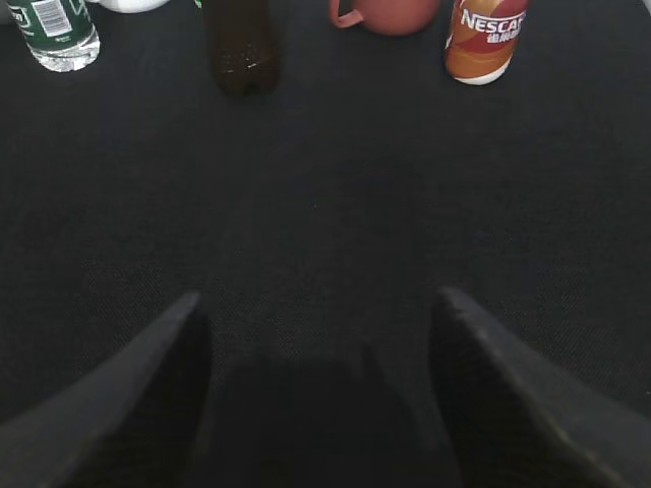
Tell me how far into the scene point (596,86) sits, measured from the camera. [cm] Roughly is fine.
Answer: 39 cm
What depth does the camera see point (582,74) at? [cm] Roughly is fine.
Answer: 40 cm
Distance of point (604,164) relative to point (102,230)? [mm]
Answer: 338 mm
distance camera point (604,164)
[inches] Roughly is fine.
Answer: 14 in
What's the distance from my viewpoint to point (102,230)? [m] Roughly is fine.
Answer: 0.32 m
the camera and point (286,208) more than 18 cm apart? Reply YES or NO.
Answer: YES
